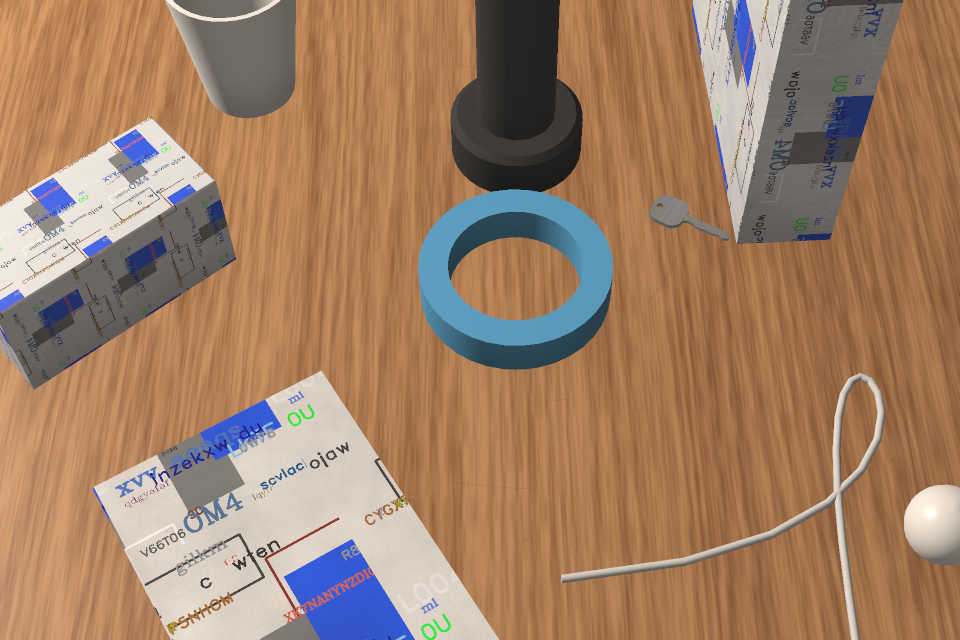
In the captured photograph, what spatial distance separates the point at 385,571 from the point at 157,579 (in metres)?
0.113

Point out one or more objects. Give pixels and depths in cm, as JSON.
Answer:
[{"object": "key", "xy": [679, 215], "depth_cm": 83.7}, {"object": "ball", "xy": [935, 524], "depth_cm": 68.4}]

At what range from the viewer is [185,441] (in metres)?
0.745

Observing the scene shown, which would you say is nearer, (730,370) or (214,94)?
(730,370)

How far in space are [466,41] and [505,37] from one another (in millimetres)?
166

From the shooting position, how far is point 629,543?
2.362 ft

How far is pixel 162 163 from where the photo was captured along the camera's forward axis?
2.544 feet

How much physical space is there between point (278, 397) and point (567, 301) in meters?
0.166

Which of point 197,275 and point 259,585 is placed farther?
point 197,275

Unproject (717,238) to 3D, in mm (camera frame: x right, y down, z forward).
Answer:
(140, -48, 830)

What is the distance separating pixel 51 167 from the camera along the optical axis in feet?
2.851

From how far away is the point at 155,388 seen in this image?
77.7 centimetres

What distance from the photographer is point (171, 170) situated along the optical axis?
772 millimetres

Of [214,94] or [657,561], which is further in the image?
[214,94]

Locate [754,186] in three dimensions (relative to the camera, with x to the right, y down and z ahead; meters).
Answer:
(0.152, -0.074, 0.784)

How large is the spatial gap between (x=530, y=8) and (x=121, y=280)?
0.264 metres

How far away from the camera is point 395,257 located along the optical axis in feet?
2.709

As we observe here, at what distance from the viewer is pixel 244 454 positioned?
740mm
